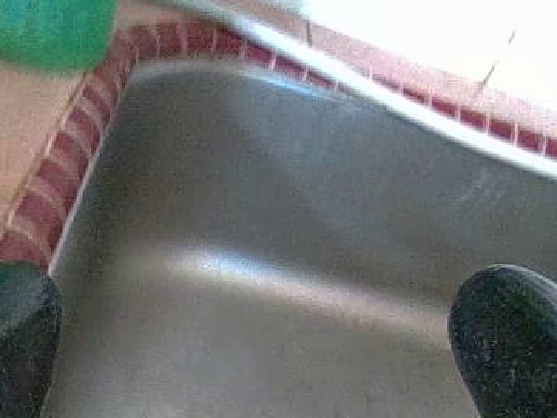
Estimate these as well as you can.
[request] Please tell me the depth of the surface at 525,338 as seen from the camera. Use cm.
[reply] 8.6 cm
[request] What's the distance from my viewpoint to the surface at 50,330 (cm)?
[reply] 8.7 cm
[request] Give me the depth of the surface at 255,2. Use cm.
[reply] 39.3 cm
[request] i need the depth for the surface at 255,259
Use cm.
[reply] 40.1 cm
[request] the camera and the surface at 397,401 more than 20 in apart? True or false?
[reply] False
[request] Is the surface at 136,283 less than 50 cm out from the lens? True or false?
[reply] True
